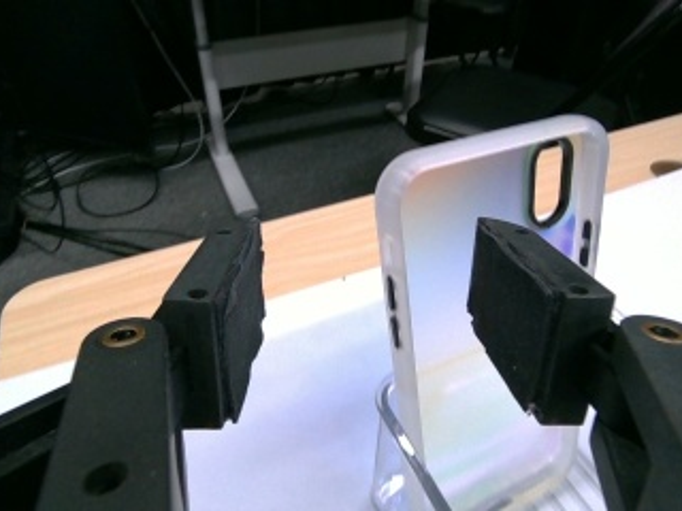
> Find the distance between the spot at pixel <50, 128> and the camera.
Around 1.52 m
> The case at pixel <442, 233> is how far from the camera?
Around 0.13 m
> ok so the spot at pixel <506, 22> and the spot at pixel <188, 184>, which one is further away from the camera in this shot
The spot at pixel <506, 22>
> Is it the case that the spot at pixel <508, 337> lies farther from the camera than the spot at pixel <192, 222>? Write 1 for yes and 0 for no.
0
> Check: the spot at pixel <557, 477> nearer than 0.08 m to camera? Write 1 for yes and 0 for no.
0
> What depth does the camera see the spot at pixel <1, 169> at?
Around 1.35 m
